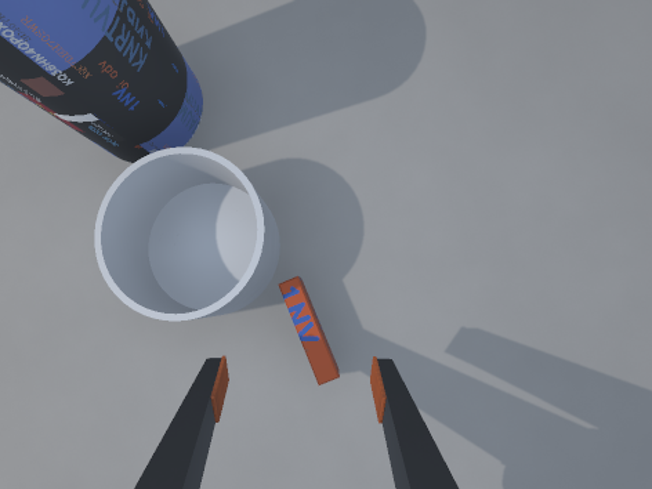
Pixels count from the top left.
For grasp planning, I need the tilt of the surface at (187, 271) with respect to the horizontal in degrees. 0
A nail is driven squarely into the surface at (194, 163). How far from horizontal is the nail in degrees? 0
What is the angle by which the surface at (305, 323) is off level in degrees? 0
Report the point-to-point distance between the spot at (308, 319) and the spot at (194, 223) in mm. 83
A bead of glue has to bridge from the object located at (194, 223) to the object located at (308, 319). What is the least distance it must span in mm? 7
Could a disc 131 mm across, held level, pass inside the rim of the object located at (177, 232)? no
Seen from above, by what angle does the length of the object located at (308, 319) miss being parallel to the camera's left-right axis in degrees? 67
